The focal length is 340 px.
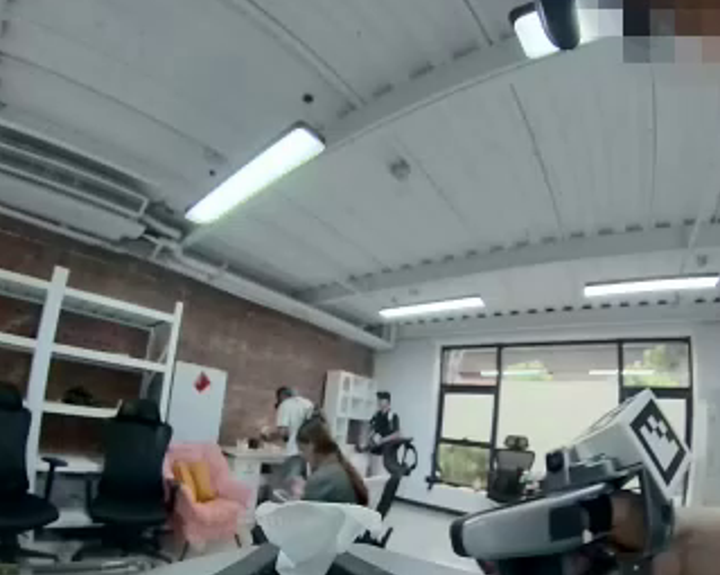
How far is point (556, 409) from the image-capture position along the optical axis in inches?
171.24

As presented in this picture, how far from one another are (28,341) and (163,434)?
3.845ft

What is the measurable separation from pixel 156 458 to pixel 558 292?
454.8 centimetres

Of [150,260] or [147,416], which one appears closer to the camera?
[147,416]

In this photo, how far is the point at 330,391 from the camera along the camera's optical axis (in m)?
4.72

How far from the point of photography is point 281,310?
14.309 feet

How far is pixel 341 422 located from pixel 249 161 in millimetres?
3795

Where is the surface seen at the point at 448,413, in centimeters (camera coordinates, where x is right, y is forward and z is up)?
(143.8, 513.6, -192.2)

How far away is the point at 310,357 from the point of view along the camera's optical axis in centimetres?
469.2

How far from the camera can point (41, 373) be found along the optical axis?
5.311 ft

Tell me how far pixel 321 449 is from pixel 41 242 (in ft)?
9.72

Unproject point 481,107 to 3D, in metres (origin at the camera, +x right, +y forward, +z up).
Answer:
(0.686, 1.901, 1.018)

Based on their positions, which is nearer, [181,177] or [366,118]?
[366,118]

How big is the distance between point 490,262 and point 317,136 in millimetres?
2184

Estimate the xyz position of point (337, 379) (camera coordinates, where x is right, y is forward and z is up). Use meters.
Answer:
(-0.300, 4.726, -1.302)

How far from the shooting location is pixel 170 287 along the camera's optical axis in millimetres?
3199

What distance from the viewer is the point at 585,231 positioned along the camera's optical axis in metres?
2.83

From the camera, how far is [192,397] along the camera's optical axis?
256.2 centimetres

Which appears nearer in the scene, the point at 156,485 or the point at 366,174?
the point at 156,485

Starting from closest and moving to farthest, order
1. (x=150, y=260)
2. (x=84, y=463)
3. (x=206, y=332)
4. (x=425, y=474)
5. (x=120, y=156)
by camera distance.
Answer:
(x=84, y=463) → (x=120, y=156) → (x=150, y=260) → (x=206, y=332) → (x=425, y=474)

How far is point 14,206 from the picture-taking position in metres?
2.03

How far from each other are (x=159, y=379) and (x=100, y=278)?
3.717 ft

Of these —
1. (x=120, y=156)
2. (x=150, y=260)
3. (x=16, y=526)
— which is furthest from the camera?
(x=150, y=260)
